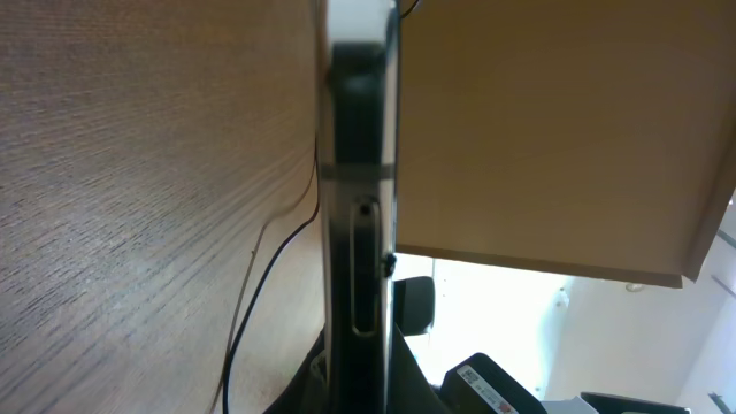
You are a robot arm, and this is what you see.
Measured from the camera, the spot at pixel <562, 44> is 66.6 centimeters away.
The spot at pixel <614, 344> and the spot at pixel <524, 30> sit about 295.8 centimeters from each other.
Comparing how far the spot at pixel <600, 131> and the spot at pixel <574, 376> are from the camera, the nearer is the spot at pixel <600, 131>.
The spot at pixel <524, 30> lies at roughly 66.7 centimeters from the camera.
